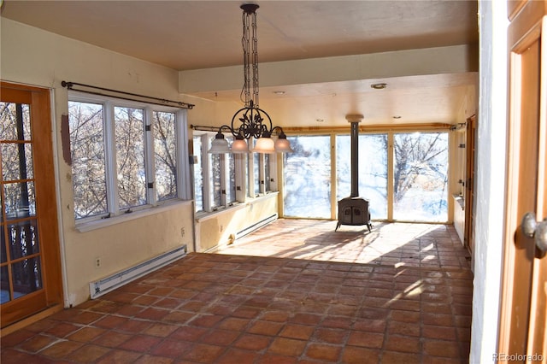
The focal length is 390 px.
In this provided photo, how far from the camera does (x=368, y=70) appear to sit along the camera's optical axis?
4426 millimetres

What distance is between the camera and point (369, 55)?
4.41 meters

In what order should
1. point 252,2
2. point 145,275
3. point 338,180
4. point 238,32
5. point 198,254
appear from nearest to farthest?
point 252,2, point 238,32, point 145,275, point 198,254, point 338,180

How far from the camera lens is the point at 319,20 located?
126 inches

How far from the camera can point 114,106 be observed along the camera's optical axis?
13.8 feet

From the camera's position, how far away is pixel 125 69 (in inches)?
169

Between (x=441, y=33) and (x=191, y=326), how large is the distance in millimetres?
3417

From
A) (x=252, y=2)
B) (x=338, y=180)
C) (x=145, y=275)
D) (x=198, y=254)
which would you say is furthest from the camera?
(x=338, y=180)

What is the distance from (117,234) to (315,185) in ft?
21.6

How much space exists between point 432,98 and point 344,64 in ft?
7.25

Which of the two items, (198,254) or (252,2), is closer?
(252,2)

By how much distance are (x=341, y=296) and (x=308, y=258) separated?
2.62 metres

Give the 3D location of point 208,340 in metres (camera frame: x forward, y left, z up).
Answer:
(2.87, 0.47, -1.17)

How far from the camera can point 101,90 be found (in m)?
3.93

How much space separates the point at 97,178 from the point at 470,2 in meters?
3.73

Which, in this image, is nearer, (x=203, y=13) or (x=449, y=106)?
(x=203, y=13)

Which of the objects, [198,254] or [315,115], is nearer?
[198,254]

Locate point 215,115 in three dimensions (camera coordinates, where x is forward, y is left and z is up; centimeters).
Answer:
(624, 92, 106)

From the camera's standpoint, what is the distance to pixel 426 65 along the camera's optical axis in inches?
166

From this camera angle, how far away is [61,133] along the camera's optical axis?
3.50 metres

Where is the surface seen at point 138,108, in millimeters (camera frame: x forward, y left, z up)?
(4656, 1616, 882)

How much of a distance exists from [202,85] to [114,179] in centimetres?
174

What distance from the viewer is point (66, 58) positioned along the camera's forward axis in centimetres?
358
